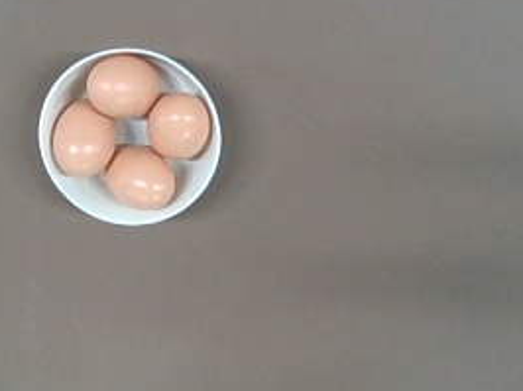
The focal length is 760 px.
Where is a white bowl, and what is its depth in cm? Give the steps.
Location: (87, 193)
Opposite edges: (40, 136), (221, 136)
Size in the image = 221 − 40 = 181 px
Physical size ≈ 11.9 cm
Distance = focal length × physical size ÷ size in the image = 760 × 11.9 ÷ 181 = 50.0 cm
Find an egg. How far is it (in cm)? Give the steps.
Location: (122, 85)
Opposite edges: (87, 85), (160, 85)
Size in the image = 160 − 87 = 73 px
Physical size ≈ 4.7 cm
Distance = focal length × physical size ÷ size in the image = 760 × 4.7 ÷ 73 = 48.9 cm
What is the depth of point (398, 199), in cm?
55.2
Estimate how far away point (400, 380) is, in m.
0.602
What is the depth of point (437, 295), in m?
0.575
